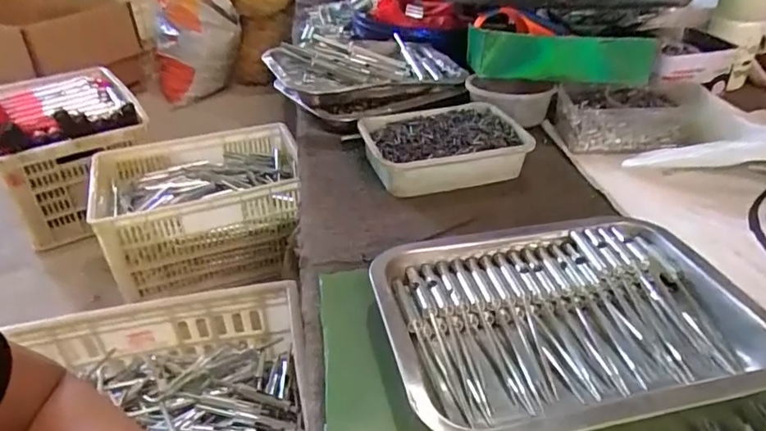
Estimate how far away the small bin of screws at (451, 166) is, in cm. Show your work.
Opposite edges: (368, 160), (534, 137)
Physical span ≈ 19.3 cm
Apparent span = √((534 - 368)² + (160 - 137)²) = 168 px
Focal length ≈ 540 px
Distance = focal length × physical span / apparent span = 540 × 19.3 / 168 = 62.0 cm
